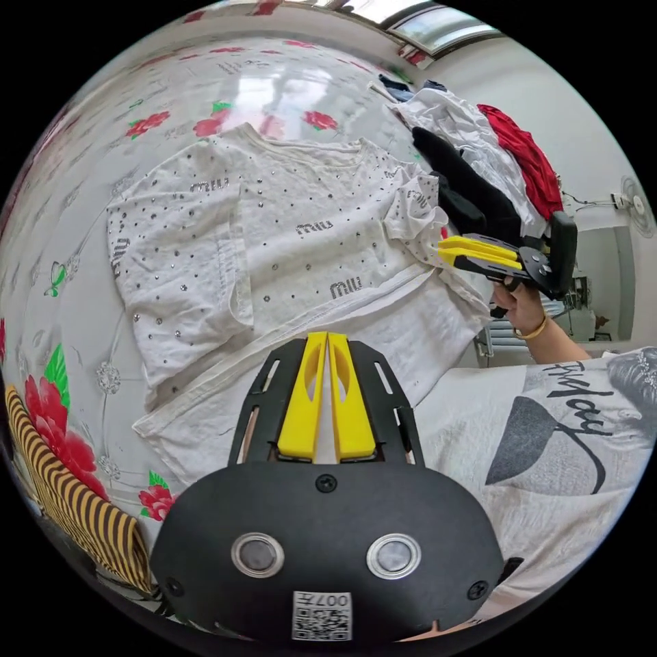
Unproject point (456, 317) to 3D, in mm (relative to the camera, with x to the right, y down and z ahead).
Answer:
(234, -30, 311)

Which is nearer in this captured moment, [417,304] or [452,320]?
[417,304]

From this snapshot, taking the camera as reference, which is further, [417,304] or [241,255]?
[417,304]

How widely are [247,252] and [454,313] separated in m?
0.344

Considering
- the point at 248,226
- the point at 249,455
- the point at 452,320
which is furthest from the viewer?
the point at 452,320

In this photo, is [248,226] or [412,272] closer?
[248,226]

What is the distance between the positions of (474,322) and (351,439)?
0.403 metres

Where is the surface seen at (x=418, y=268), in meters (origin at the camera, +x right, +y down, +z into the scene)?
(0.136, -0.100, 0.267)

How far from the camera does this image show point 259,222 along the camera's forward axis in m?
0.171

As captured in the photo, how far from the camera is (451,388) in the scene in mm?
243

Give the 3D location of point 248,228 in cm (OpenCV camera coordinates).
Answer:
(-8.1, -10.4, 16.5)

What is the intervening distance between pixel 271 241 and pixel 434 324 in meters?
0.258

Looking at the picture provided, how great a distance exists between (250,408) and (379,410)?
2.09 inches

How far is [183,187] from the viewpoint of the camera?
0.424ft

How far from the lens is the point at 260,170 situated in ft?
0.555

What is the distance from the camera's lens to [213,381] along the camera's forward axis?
15.1cm

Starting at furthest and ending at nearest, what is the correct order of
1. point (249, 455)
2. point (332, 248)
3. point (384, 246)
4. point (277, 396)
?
point (384, 246)
point (332, 248)
point (277, 396)
point (249, 455)

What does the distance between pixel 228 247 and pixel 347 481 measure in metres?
0.190

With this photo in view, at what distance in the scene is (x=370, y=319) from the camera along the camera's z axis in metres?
0.225

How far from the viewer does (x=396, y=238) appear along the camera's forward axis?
0.827 feet

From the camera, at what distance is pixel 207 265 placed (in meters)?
0.145

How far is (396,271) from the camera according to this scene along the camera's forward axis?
253 mm

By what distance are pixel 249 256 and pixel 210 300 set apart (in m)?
0.055
